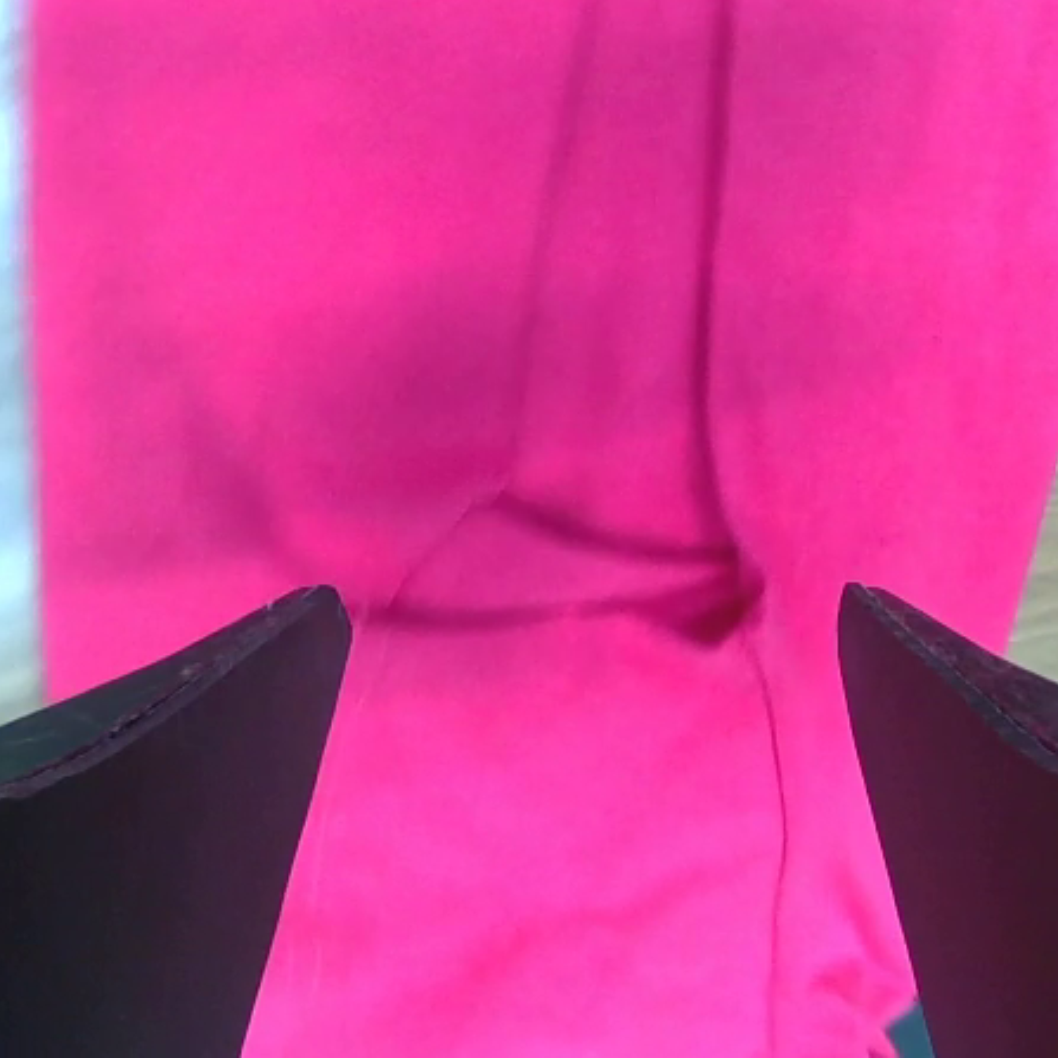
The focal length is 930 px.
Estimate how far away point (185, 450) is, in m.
0.18
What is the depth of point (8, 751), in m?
0.08
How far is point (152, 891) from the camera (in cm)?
9.1
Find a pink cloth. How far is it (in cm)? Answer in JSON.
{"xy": [585, 294], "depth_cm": 20.6}
